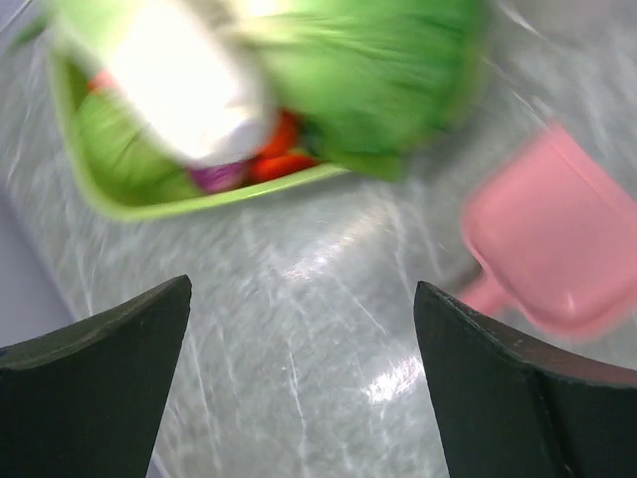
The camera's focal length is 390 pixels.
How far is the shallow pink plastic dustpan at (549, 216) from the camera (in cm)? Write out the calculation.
True size ~ 16.9 cm
Edges: (549, 128), (549, 331)
Apparent size = 331 - 128 = 203 px
Distance = focal length * true size / apparent size = 390 * 16.9 / 203 = 32.5 cm
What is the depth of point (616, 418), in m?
0.051
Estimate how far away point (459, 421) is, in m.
0.099
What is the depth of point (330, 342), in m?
0.374
